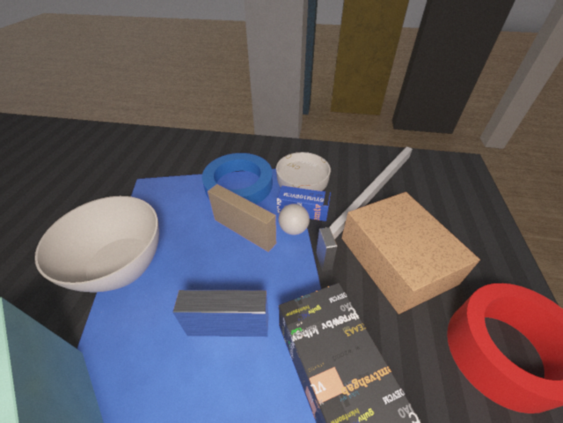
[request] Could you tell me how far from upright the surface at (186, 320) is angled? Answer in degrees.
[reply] 0
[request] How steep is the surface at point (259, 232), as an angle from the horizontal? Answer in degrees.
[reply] 90
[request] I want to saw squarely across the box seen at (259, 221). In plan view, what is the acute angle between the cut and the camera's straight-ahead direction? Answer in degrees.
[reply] 36
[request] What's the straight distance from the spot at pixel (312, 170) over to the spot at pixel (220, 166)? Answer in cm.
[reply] 15.8
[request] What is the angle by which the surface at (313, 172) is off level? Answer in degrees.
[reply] 0
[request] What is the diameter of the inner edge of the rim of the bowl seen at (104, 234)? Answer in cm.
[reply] 12.6
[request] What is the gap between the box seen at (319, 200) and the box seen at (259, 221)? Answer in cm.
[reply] 4.7
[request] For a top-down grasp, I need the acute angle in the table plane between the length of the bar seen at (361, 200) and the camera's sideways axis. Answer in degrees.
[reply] 50
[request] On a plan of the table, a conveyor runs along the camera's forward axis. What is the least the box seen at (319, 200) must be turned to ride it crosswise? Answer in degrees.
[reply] 13
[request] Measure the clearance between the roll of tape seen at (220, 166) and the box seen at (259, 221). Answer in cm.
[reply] 1.1
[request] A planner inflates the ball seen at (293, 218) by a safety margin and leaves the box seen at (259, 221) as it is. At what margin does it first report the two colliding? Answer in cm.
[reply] 1.4
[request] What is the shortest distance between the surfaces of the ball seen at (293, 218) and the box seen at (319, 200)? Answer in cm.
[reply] 0.4
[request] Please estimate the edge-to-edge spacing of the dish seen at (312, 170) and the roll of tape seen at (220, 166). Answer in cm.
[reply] 0.8
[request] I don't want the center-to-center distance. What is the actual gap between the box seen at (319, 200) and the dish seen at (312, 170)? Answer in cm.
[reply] 1.4
